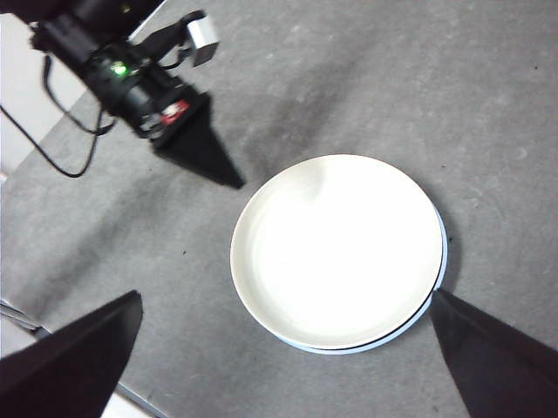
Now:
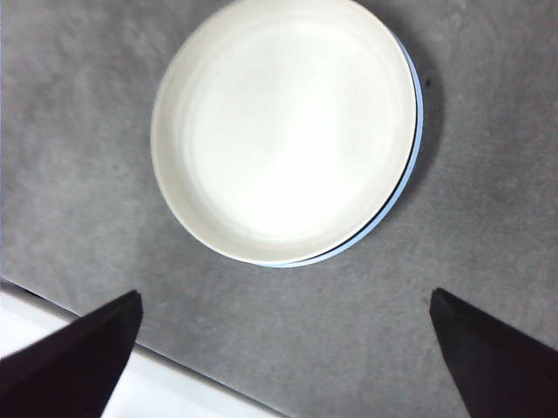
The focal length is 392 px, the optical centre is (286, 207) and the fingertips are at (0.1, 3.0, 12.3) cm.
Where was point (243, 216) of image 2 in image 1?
[289, 308]
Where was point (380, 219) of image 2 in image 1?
[404, 330]
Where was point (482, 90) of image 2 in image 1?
[491, 252]
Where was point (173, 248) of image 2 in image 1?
[218, 327]
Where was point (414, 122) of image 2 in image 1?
[440, 258]
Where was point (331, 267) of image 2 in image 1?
[357, 367]
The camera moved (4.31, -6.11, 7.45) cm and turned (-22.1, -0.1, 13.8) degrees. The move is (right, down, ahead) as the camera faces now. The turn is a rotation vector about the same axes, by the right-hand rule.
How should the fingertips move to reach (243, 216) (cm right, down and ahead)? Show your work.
In image 1: (289, 308)
Lens distortion: small
Corrected for the turn = (289, 308) rotated by (22.1, 0.1, -13.8) degrees = (295, 152)
Shift in y = 152 - 216 = -64 px
Pixels from centre = 152 - 207 = -55 px
Depth = (focal length * move down - pixels from centre * move ahead) / shift = (392 * (-6.11) - (-55) * 7.45) / (-64) = (-2395.12 - (-409.75)) / (-64) = -1985.37 / (-64) = 31.0 cm
Right of the camera = (x - centre x) * depth / focal length = (243 - 286) * 31.0 / 392 = -3.4 cm
Down from the camera = (y - centre y) * depth / focal length = (216 - 207) * 31.0 / 392 = 0.7 cm
From the fingertips = (right, down, depth) - fingertips = (-3.4, 0.7, 31.0) - (0.1, 3.0, 12.3) = (-3.5, -2.3, 18.7) cm
Between the fingers? no
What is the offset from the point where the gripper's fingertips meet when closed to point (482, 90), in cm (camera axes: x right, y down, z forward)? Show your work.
In image 1: (491, 252)
Lens distortion: small
Corrected for the turn = (491, 252) rotated by (22.1, 0.1, -13.8) degrees = (490, 45)
Shift in y = 45 - 90 = -45 px
Pixels from centre = 45 - 207 = -162 px
Depth = (focal length * move down - pixels from centre * move ahead) / shift = (392 * (-6.11) - (-162) * 7.45) / (-45) = (-2395.12 - (-1206.9)) / (-45) = -1188.22 / (-45) = 26.4 cm
Right of the camera = (x - centre x) * depth / focal length = (482 - 286) * 26.4 / 392 = 13.2 cm
Down from the camera = (y - centre y) * depth / focal length = (90 - 207) * 26.4 / 392 = -7.9 cm
From the fingertips = (right, down, depth) - fingertips = (13.2, -7.9, 26.4) - (0.1, 3.0, 12.3) = (13.1, -10.9, 14.1) cm
Between the fingers? no
